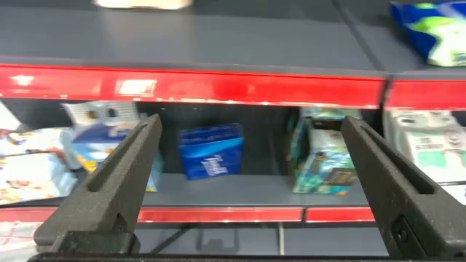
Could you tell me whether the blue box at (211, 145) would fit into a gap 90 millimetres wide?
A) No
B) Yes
A) No
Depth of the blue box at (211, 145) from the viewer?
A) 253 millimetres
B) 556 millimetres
B) 556 millimetres
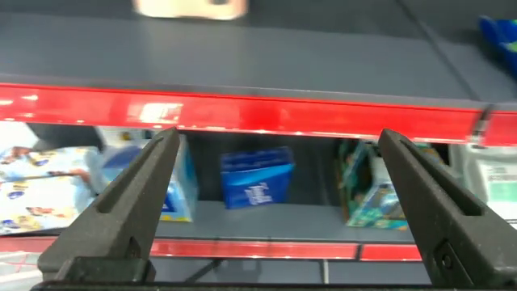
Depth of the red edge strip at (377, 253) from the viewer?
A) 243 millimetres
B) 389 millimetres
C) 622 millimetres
C) 622 millimetres
